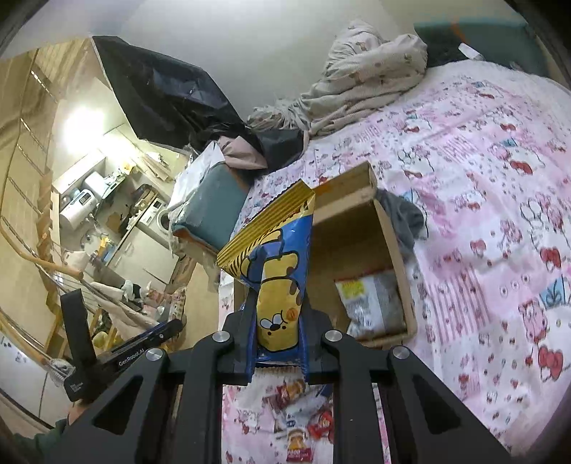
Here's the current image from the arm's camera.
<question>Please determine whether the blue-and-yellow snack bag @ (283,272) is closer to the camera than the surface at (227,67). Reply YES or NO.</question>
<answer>YES.</answer>
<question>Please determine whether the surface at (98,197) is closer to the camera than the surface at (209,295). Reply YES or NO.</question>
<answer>NO.</answer>
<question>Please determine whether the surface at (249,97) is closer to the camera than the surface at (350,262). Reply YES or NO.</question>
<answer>NO.</answer>
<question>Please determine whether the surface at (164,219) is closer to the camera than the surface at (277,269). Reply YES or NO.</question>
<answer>NO.</answer>
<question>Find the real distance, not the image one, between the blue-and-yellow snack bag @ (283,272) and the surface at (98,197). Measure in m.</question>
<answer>3.39 m.</answer>
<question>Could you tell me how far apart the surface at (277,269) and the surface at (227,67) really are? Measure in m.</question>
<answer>1.82 m.</answer>
